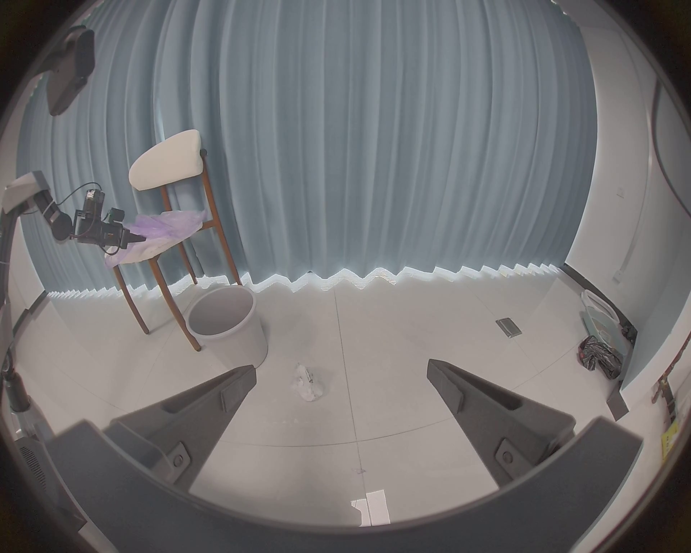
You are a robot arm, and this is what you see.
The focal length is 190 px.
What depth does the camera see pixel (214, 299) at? That's 0.560 m.
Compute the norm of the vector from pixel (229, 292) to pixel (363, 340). I'd say 0.520 m.
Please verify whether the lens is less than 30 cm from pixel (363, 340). nope
